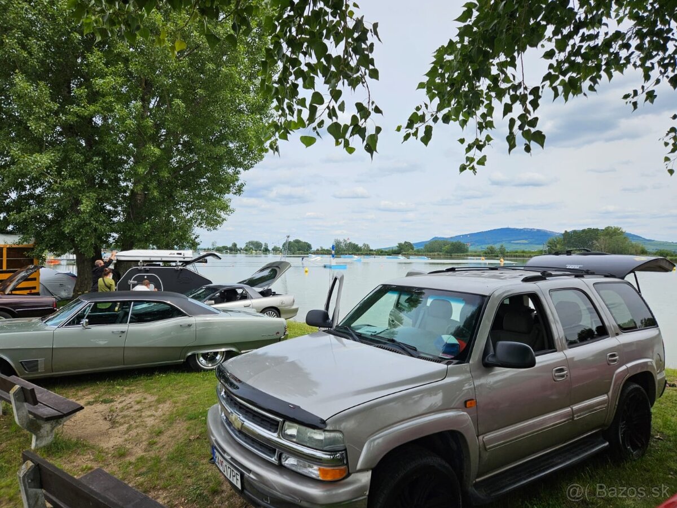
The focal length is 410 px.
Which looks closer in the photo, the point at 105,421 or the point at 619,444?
the point at 619,444

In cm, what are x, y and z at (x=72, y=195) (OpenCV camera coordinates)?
(-906, -201, 1385)

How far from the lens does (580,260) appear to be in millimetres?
5539

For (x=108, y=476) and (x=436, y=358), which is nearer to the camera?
(x=108, y=476)

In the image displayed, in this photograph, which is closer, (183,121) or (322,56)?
(322,56)

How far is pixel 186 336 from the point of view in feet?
22.9

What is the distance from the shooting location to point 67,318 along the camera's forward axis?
625 cm

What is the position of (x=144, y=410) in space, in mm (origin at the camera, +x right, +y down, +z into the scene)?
(-2611, 2103, 5465)

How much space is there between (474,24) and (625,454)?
4967 millimetres

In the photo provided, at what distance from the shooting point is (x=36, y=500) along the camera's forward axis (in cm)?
223

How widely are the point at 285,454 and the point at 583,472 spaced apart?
10.1ft

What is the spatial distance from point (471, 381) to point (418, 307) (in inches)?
34.8

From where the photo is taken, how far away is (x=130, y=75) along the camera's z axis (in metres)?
15.0

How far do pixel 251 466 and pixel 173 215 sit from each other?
1496 centimetres

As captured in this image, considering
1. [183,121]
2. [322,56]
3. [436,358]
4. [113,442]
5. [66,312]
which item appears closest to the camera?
[436,358]

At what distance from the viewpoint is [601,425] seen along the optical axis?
3.77m

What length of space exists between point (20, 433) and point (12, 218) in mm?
12395

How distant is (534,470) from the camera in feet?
10.4

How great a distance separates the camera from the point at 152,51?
13789 millimetres

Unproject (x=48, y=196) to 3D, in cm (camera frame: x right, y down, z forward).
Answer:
(-999, -198, 1403)

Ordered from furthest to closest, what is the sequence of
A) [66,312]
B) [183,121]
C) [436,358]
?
[183,121]
[66,312]
[436,358]

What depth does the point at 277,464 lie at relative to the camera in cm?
252

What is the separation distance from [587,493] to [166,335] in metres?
6.06
